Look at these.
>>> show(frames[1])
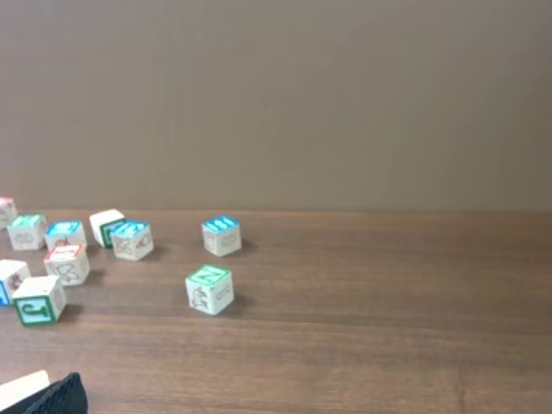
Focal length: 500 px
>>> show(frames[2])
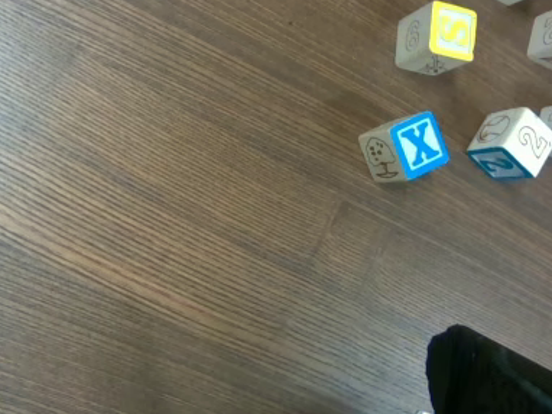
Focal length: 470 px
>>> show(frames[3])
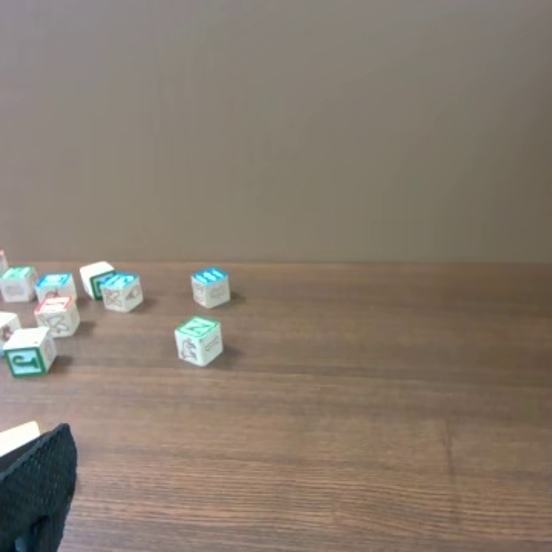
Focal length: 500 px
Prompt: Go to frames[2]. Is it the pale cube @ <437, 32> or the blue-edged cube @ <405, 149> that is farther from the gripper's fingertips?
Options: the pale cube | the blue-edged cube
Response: the pale cube

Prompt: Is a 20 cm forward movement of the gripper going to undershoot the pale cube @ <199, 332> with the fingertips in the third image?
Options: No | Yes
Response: Yes

